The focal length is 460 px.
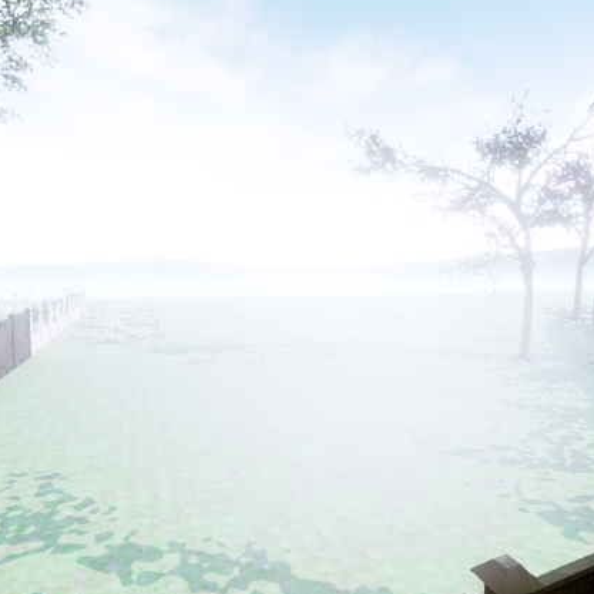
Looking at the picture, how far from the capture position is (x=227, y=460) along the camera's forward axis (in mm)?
11136

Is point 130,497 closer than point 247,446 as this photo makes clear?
Yes

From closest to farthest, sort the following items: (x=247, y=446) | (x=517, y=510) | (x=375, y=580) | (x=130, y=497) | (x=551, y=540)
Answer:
(x=375, y=580), (x=551, y=540), (x=517, y=510), (x=130, y=497), (x=247, y=446)

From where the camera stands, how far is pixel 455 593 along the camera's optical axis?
20.6 ft

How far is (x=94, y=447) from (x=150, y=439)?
1327 millimetres

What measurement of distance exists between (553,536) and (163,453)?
28.8 feet

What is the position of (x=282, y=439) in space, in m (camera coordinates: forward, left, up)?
(12.44, 0.35, -3.88)

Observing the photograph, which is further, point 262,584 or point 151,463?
point 151,463

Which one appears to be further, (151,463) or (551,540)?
(151,463)

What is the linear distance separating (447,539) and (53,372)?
63.4 feet

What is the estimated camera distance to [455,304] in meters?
68.6

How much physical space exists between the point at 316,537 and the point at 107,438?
7.50 m

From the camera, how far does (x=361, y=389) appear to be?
57.5ft

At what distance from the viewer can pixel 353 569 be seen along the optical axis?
692 centimetres

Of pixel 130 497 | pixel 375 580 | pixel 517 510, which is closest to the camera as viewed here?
pixel 375 580

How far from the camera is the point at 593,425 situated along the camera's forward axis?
12898 mm

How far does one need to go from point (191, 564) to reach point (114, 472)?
4.27m

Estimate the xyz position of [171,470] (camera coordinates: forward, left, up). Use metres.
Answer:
(10.68, 2.81, -3.97)

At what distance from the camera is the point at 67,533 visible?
8265mm

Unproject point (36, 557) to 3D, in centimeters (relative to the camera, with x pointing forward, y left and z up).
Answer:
(760, 409, -413)

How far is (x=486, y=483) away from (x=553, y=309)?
52994mm

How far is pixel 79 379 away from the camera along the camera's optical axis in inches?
787

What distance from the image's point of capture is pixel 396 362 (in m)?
22.8
